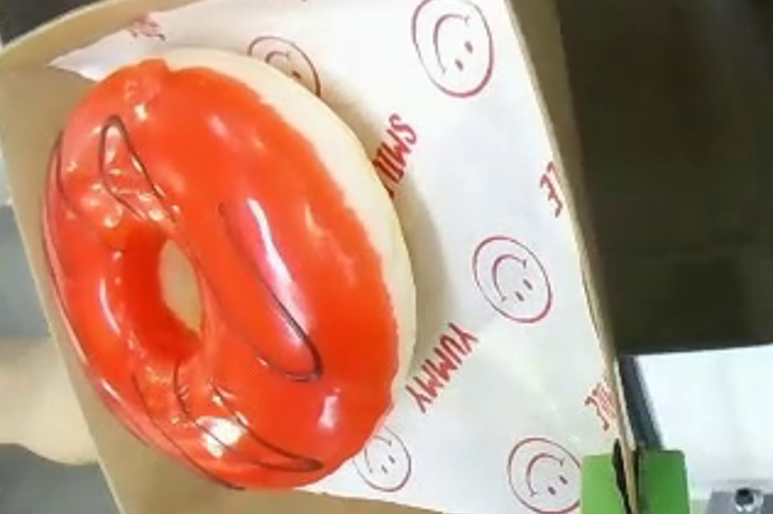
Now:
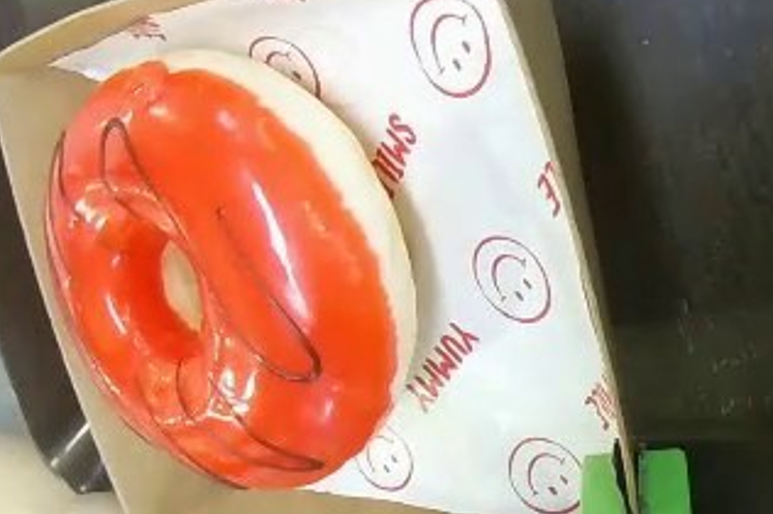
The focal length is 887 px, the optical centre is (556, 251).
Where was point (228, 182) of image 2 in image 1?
moved
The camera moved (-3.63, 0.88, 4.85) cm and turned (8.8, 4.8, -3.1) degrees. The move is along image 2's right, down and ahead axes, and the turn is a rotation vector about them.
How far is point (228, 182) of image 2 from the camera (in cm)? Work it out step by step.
Same point in image 1: it moved, so can't triangulate
Estimated depth ~ 14.2 cm
